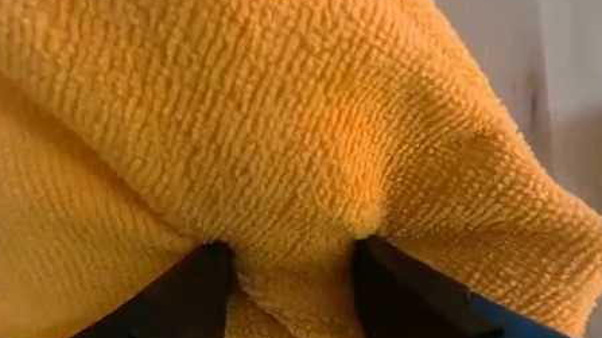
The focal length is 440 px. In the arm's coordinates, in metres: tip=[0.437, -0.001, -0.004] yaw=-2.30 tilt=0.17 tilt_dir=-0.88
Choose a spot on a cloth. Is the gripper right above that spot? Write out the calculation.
Cloth: pixel (286, 261)
Going straight down, the gripper lands at: (296, 255)
Error right in the picture ≈ -0.003 m
Error up in the picture ≈ 0.002 m
Picture right, in the arm's axes = (cos(yaw), sin(yaw)) = (cos(-2.30), sin(-2.30)) = (-0.666, -0.746)
Picture up, in the arm's axes = (-sin(yaw), cos(yaw)) = (0.746, -0.666)
Move = error right × picture right + error up × picture up = -0.003 × (-0.666, -0.746) + 0.002 × (0.746, -0.666) = (0.003, 0.001) m
Goal = tip + move = (0.437, -0.001) + (0.003, 0.001) = (0.440, 0.000) m
Length of the move = √(0.003² + 0.001²) = 0.003 m
Lined up (within 0.02 m)? 0.003 < 0.02, so yes
